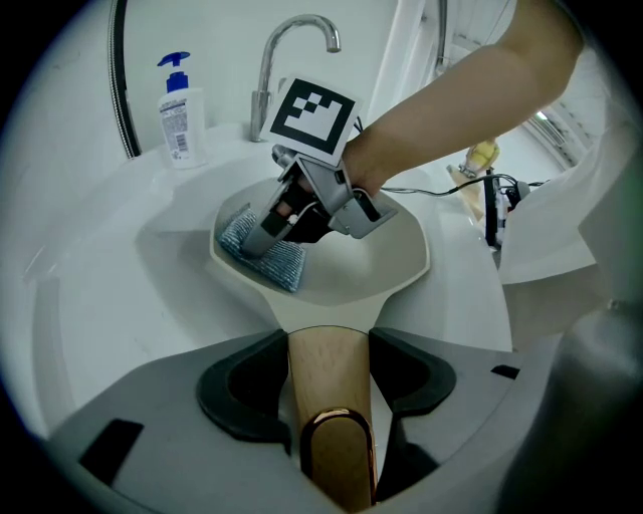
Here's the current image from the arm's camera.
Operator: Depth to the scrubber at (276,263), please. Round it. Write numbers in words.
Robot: nineteen centimetres
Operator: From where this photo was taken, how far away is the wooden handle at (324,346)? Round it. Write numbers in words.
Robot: eight centimetres
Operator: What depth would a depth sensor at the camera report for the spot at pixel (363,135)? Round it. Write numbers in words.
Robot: eleven centimetres
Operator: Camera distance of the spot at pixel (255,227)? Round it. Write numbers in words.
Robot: fourteen centimetres
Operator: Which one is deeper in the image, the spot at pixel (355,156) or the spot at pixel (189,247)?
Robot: the spot at pixel (189,247)
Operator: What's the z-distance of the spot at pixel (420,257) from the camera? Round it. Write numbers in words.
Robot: seventeen centimetres
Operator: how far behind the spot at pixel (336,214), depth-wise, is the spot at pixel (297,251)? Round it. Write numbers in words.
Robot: six centimetres
